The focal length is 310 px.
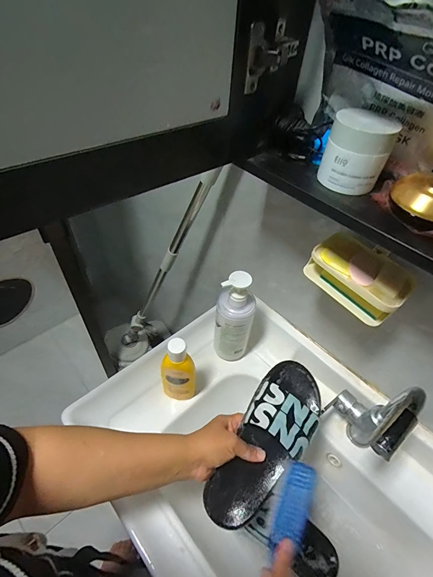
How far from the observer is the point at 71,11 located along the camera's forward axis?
0.15m

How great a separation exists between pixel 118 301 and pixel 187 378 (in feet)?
4.18

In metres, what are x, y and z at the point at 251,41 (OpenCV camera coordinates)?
(0.035, -0.249, 0.312)

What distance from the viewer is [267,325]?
730mm

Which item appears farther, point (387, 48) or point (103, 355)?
point (103, 355)

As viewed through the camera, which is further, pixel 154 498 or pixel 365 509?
pixel 365 509

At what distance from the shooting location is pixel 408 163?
37.6 centimetres

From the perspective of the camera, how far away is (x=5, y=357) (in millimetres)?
1587

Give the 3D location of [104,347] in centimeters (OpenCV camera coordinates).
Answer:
(-47.4, 24.9, 130.4)

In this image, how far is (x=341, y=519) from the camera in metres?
0.61

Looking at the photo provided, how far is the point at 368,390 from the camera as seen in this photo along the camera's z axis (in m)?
0.61

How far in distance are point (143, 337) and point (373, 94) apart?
1134 millimetres

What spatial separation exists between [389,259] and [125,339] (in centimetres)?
105.5

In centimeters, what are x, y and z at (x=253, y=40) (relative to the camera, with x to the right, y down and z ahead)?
(3.8, -25.2, 31.4)

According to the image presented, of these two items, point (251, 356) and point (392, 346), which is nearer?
point (392, 346)

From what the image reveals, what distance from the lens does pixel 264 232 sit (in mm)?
640

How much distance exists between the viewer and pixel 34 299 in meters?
1.83

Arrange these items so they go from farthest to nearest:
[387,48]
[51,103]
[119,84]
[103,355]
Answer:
[103,355]
[387,48]
[119,84]
[51,103]

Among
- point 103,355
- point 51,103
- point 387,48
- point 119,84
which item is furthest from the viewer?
point 103,355

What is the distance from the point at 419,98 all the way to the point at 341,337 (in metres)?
0.42

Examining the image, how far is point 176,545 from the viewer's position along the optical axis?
484 mm

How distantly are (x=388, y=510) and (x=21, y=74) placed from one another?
80.8 cm

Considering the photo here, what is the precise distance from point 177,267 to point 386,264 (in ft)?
2.37
